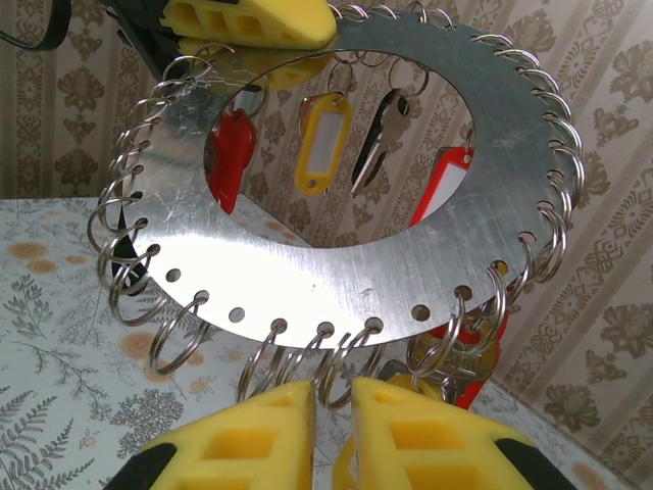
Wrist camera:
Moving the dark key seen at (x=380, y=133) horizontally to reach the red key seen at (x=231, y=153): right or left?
left
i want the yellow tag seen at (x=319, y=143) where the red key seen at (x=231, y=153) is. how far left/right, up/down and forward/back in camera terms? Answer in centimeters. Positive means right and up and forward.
(-3.6, -1.0, -2.5)
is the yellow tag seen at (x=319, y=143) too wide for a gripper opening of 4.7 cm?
no
